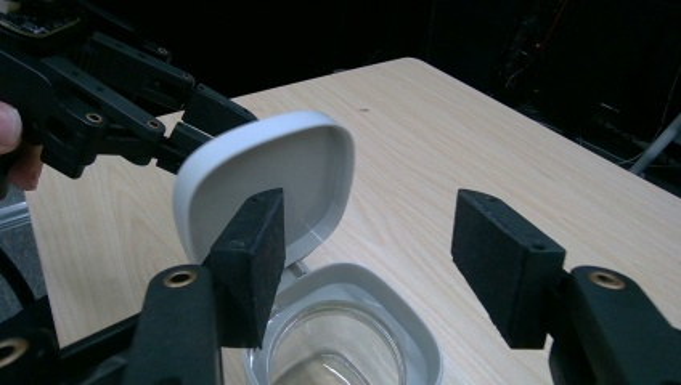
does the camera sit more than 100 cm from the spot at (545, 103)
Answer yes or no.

yes

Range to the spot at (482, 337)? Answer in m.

0.261

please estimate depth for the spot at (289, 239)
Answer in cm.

16.9

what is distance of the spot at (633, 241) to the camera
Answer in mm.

357

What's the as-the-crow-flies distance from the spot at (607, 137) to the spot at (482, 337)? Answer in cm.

186.2

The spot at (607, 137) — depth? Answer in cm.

165.7

